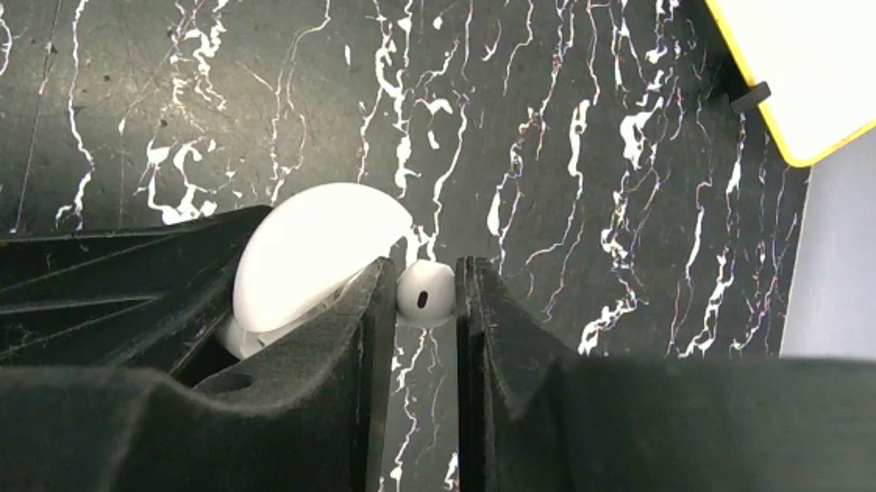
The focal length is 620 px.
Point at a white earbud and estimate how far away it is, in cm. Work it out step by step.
Pixel: (425, 286)
Endpoints: (426, 261), (426, 327)
Apparent size = 327 − 261 = 66 px
Actual size ≈ 1.5 cm
Distance = focal length × actual size / apparent size = 620 × 1.5 / 66 = 14.1 cm
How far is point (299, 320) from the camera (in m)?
0.130
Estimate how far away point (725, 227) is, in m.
0.511
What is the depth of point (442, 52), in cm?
36.0
